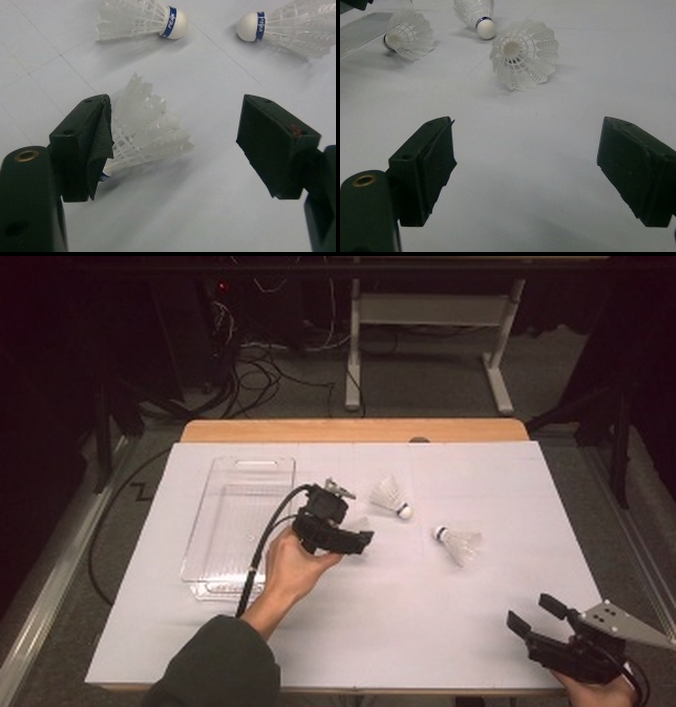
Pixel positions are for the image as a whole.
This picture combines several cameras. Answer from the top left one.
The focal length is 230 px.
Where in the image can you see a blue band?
(169, 23)

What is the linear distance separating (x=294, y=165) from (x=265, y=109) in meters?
0.024

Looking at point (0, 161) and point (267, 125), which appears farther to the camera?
point (0, 161)

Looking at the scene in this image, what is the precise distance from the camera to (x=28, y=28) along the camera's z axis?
0.201m

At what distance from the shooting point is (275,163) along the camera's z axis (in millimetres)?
85

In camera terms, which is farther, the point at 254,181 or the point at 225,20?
the point at 225,20

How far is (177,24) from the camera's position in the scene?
0.653ft

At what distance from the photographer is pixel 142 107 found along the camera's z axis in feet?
0.427

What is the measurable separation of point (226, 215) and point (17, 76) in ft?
0.649

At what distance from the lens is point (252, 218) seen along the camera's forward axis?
0.554 ft

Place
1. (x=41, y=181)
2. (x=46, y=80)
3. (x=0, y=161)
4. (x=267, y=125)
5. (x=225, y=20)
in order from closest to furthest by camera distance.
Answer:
(x=41, y=181) < (x=267, y=125) < (x=0, y=161) < (x=46, y=80) < (x=225, y=20)

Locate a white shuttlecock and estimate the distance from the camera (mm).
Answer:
[145, 130], 131 mm

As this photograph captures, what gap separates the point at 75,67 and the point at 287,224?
0.688 ft

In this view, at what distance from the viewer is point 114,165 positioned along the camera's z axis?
0.151 meters

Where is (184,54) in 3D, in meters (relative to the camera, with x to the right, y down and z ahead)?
(0.015, -0.067, 0.214)

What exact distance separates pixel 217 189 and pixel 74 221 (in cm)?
10.4

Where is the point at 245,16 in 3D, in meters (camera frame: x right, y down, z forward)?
(0.073, -0.103, 0.214)

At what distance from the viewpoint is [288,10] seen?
202 millimetres

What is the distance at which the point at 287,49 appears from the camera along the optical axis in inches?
9.26
